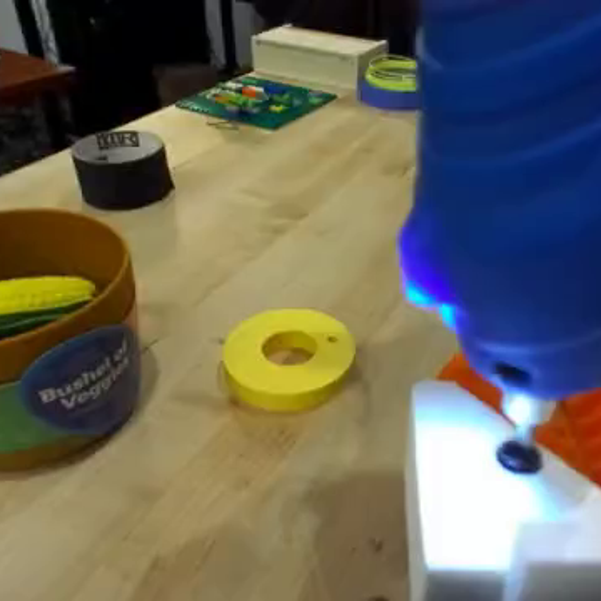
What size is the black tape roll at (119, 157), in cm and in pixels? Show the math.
Real span ≈ 8.1 cm
Opposite edges: (79, 179), (165, 160)
Span in the image = √((165 − 79)² + (179 − 160)²) = 88 px
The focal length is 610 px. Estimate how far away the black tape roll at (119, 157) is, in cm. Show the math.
Depth = focal length × real span ÷ span in the image = 610 × 8.1 ÷ 88 = 56.1 cm
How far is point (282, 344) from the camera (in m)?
0.427
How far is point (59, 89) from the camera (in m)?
1.293
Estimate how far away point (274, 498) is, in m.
0.334
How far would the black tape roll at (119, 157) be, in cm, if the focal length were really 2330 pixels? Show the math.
Depth = focal length × real span ÷ span in the image = 2330 × 8.1 ÷ 88 = 214.5 cm
